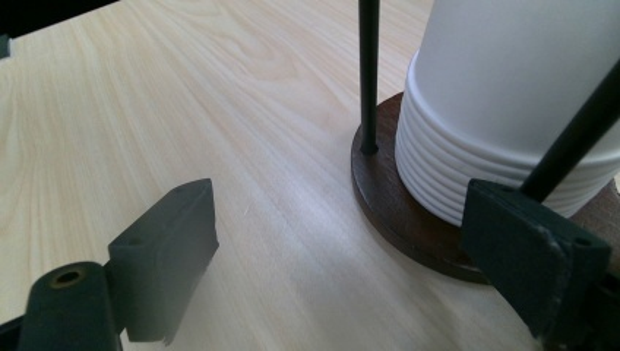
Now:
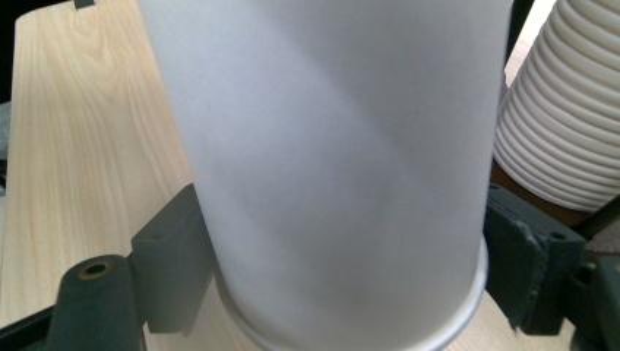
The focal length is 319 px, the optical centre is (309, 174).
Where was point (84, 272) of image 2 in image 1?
on the gripper
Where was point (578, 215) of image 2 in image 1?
out of view
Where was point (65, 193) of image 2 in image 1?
out of view
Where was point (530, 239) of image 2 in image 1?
on the gripper
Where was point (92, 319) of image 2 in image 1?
on the gripper
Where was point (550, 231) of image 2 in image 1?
on the gripper
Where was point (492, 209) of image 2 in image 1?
on the gripper
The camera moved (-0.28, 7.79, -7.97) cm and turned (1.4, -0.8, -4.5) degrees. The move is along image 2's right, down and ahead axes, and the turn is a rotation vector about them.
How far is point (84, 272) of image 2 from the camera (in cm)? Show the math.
In image 1: it moves with the camera, so can't triangulate
Estimated depth ≈ 6.3 cm
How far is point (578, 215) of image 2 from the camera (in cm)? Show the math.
In image 1: out of view, so can't triangulate
Estimated depth ≈ 14.1 cm
